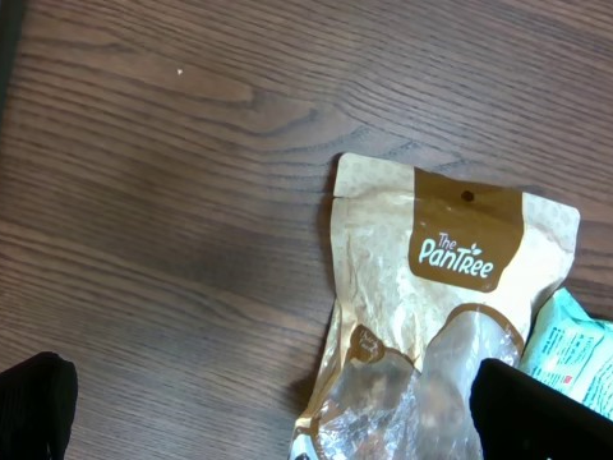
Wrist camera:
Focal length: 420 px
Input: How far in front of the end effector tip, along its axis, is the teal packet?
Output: 11.2 cm
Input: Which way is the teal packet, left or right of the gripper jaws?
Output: right
